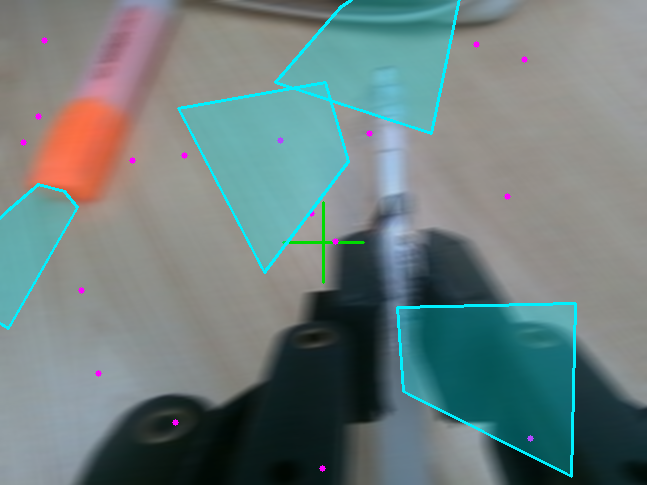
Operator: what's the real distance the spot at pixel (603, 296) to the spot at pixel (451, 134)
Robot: about 79 mm
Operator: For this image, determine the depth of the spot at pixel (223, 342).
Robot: about 144 mm
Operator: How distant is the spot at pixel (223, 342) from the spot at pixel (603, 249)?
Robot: about 128 mm
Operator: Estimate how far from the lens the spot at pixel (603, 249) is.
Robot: about 137 mm
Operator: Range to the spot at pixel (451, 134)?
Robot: about 167 mm
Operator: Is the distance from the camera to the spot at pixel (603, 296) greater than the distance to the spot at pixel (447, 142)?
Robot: no
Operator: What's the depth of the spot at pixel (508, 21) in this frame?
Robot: about 189 mm
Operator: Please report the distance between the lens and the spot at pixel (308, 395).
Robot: about 57 mm
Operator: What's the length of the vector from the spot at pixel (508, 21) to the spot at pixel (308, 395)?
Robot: about 197 mm
